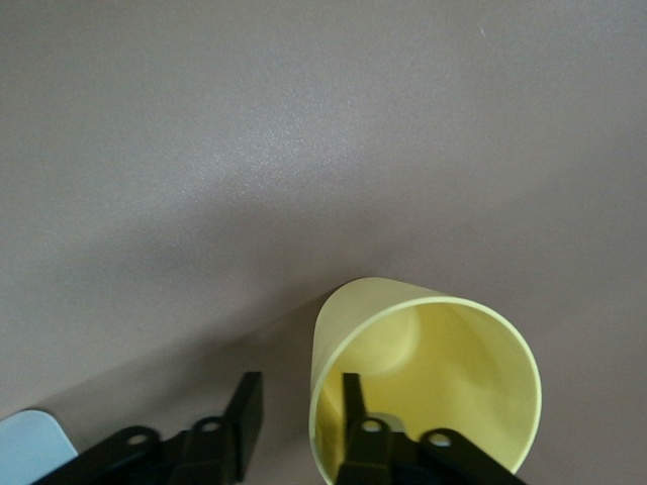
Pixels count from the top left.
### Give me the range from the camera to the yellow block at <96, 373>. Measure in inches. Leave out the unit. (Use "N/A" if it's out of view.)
N/A

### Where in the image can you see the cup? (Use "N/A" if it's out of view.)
<435, 375>

